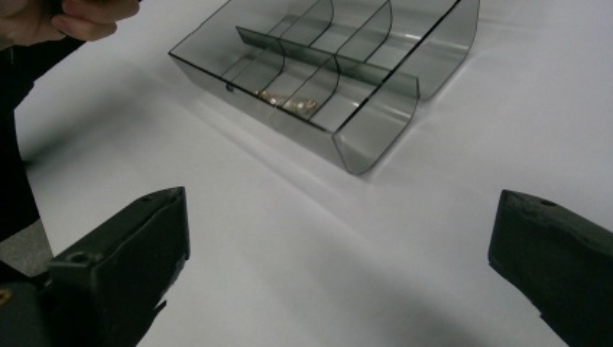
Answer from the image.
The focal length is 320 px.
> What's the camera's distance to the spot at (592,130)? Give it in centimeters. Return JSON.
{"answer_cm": 14.4}
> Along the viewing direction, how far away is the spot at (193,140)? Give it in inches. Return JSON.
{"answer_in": 9.7}
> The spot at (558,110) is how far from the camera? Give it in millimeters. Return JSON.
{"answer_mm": 155}
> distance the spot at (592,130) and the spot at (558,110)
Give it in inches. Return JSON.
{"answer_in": 0.7}
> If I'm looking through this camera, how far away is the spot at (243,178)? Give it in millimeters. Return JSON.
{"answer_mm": 206}
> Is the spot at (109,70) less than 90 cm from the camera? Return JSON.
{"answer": true}
